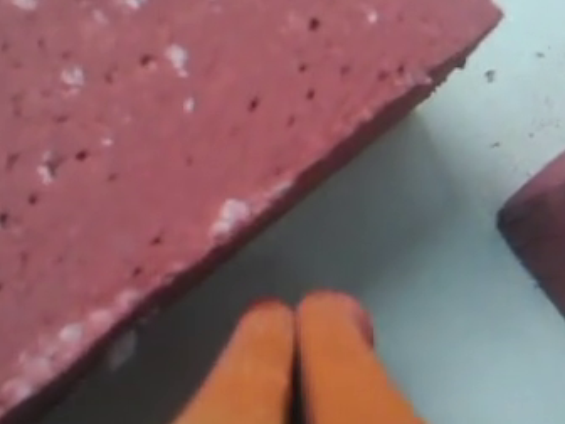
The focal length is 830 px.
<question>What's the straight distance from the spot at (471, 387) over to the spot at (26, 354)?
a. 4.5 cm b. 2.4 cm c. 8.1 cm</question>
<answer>c</answer>
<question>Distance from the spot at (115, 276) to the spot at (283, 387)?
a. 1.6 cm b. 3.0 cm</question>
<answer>b</answer>
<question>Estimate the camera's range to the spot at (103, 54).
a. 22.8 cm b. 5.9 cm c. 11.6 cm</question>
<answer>c</answer>
